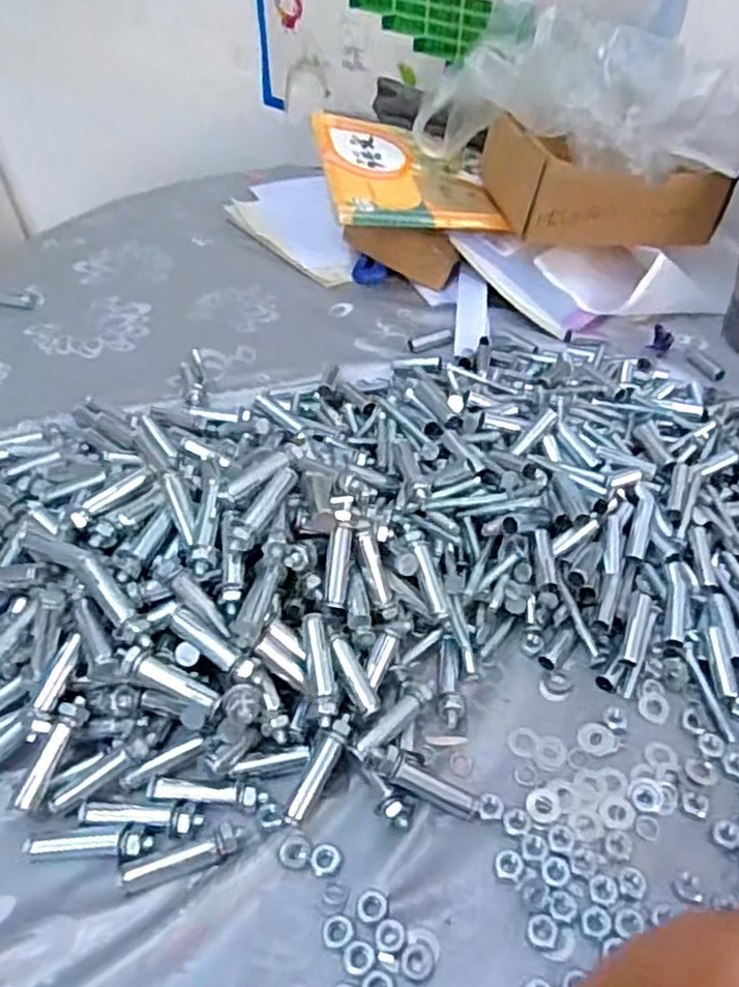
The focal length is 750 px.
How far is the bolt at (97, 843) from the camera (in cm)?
33.2
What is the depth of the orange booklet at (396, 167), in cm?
69.1
